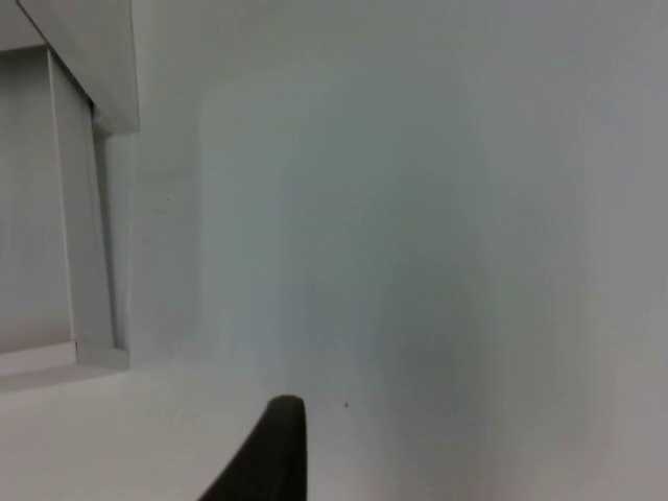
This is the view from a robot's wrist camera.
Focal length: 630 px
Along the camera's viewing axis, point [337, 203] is 16.4 in out.
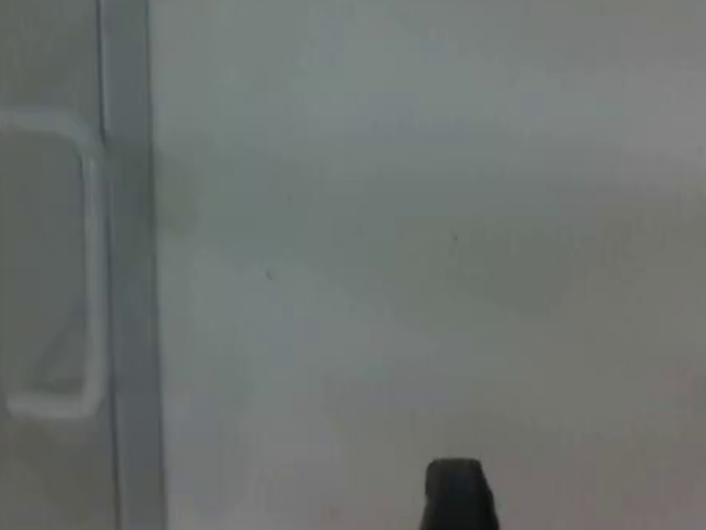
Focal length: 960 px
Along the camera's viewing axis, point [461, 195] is 9.4 in out.
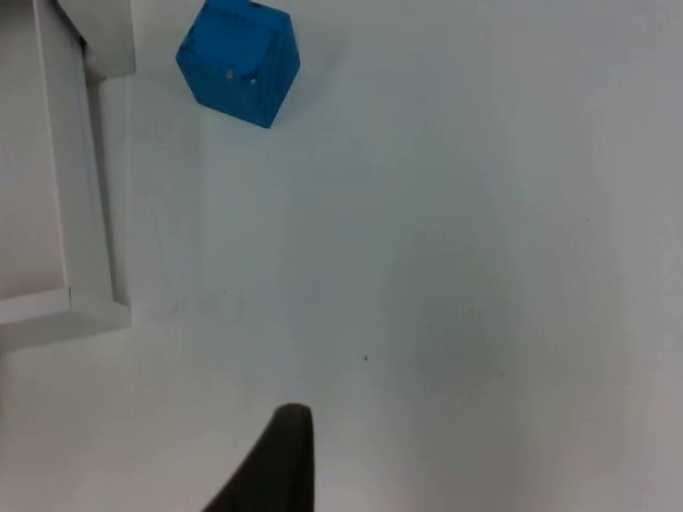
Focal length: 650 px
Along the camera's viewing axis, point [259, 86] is 14.3 in out.
